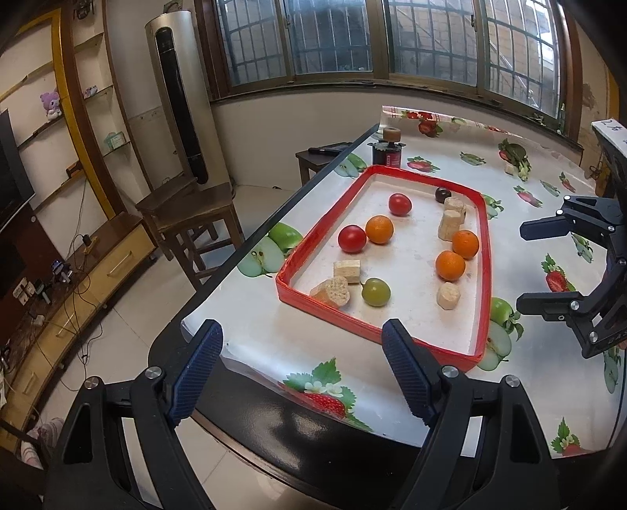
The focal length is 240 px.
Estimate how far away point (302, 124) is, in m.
1.51
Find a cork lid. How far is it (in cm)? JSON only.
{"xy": [390, 133], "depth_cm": 37.2}
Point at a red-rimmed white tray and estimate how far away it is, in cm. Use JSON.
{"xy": [455, 335], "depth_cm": 18.6}
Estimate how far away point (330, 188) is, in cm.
37.3
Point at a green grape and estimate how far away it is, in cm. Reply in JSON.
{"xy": [375, 291], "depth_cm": 21.3}
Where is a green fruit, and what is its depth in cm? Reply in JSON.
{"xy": [499, 340], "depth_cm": 17.0}
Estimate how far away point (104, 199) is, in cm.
132.1
